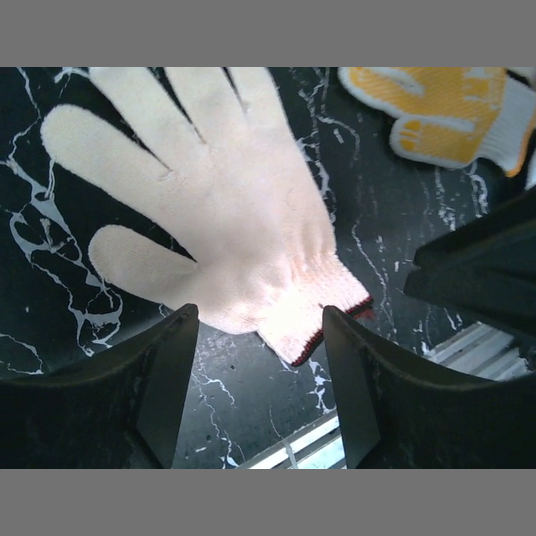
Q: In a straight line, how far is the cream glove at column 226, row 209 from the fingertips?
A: 7.3 centimetres
